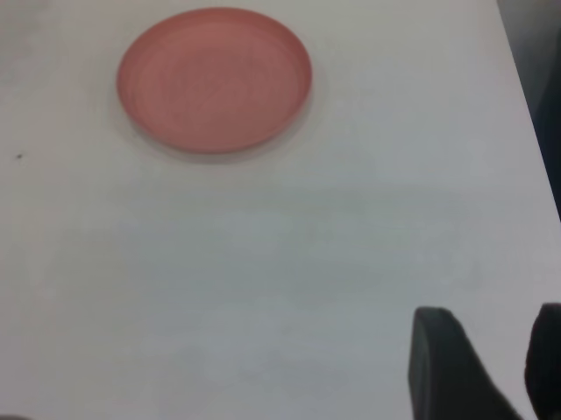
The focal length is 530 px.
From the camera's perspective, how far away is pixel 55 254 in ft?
1.564

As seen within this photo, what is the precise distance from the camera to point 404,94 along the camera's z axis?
1.865 feet

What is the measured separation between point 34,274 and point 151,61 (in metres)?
0.262

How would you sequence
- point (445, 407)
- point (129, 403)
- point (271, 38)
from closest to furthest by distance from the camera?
point (445, 407), point (129, 403), point (271, 38)

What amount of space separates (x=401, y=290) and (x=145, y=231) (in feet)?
0.764

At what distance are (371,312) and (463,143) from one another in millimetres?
206

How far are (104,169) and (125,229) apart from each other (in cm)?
7.4

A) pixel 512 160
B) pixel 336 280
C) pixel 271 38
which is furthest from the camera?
pixel 271 38

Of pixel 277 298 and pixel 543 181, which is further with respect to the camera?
pixel 543 181

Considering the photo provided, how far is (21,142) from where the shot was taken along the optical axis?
1.771 feet

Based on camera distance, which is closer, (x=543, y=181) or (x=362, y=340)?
(x=362, y=340)

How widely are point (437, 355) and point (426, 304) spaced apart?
0.366 metres

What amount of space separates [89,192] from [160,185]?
0.219 ft

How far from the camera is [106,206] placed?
50.2 centimetres

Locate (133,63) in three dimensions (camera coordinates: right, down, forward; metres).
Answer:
(-0.154, -0.164, 0.582)

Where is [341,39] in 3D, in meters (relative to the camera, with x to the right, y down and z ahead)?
(0.075, -0.200, 0.610)

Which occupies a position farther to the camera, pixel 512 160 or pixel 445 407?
pixel 512 160

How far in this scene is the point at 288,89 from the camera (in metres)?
0.570

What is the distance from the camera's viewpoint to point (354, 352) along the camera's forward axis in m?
0.430

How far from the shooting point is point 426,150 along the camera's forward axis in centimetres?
53.1

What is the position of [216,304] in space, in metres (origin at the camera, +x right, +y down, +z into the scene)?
(-0.051, 0.076, 0.452)

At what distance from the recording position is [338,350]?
43.1cm

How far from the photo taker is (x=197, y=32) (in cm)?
61.1
